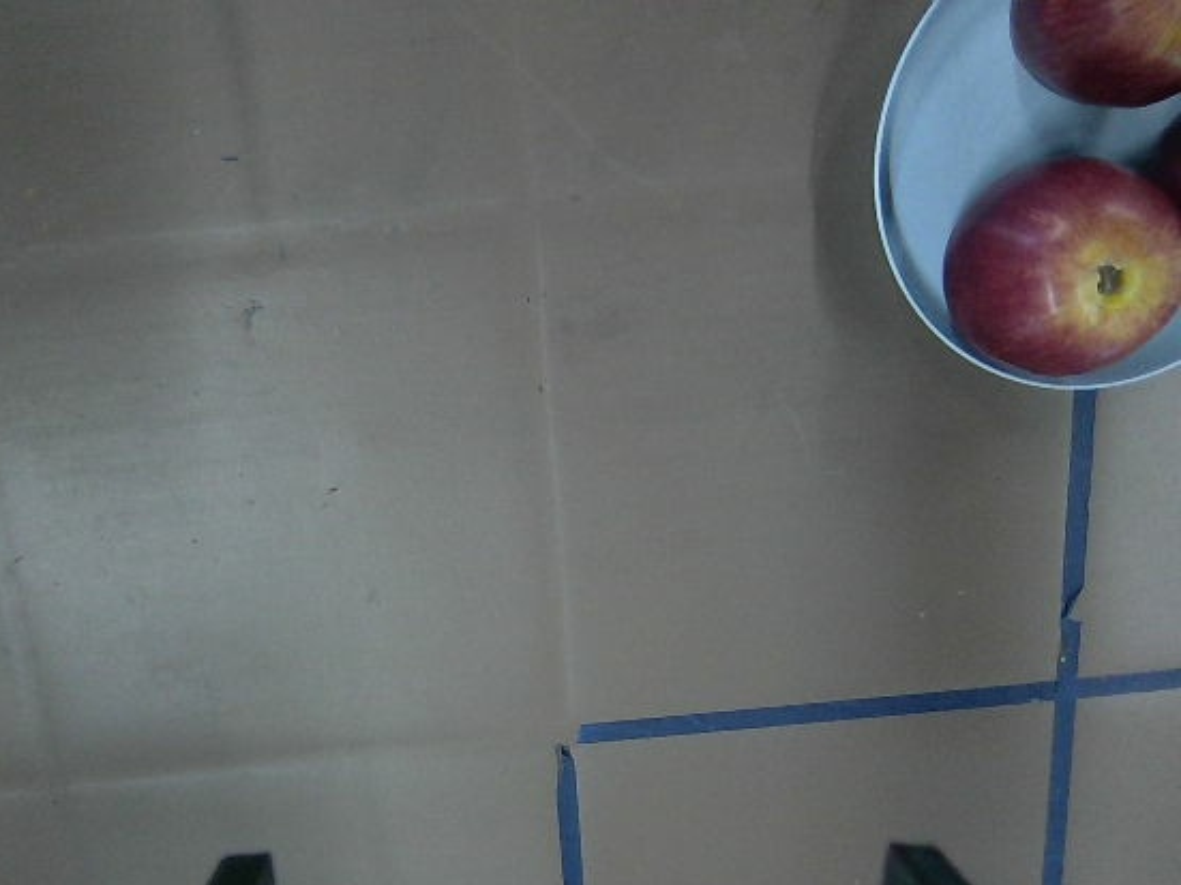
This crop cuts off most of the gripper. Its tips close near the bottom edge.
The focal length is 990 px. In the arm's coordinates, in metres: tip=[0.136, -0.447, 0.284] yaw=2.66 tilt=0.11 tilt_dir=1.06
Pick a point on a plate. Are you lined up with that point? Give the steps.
Plate: pixel (969, 116)
Where the gripper would land: (530, 516)
Gap right in the image ≈ 0.177 m
Gap up in the image ≈ 0.162 m
Image right, in the arm's axes = (cos(yaw), sin(yaw)) = (cos(2.66), sin(2.66)) = (-0.886, 0.463)
Image up, in the arm's axes = (-sin(yaw), cos(yaw)) = (-0.463, -0.886)
Move = gap right × image right + gap up × image up = 0.177 × (-0.886, 0.463) + 0.162 × (-0.463, -0.886) = (-0.232, -0.062) m
Goal = tip + move = (0.136, -0.447) + (-0.232, -0.062) = (-0.096, -0.509) m
Length of the move = √((-0.232)² + (-0.062)²) = 0.240 m
Lined up (within 0.02 m)? 0.240 ≥ 0.02, so no
